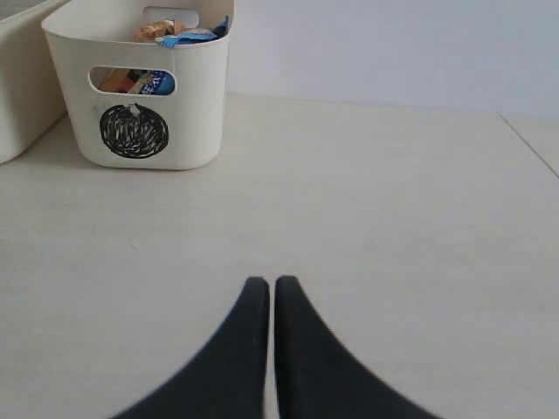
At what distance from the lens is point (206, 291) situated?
0.344 metres

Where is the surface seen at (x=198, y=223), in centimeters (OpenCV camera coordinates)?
(-7.6, 3.0, 41.1)

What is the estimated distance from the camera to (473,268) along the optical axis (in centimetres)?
38.9

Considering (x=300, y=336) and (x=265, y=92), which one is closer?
(x=300, y=336)

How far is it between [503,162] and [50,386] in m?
0.533

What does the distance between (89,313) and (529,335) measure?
1.093 feet

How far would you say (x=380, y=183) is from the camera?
48.8 cm

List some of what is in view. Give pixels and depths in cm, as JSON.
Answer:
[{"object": "circle bin", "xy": [134, 132], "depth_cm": 43.8}]

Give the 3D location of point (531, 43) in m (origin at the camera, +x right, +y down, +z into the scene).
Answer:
(0.349, -0.205, 0.599)

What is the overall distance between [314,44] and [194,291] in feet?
1.349

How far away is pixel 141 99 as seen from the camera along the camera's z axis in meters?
0.415

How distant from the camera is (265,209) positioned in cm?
43.4

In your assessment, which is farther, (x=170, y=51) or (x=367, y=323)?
(x=170, y=51)

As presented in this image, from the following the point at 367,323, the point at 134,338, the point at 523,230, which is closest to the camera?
the point at 134,338

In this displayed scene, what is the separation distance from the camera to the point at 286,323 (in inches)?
3.53

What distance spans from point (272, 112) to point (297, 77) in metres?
0.071

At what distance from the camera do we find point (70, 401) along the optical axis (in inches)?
10.52

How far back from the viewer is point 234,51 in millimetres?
624
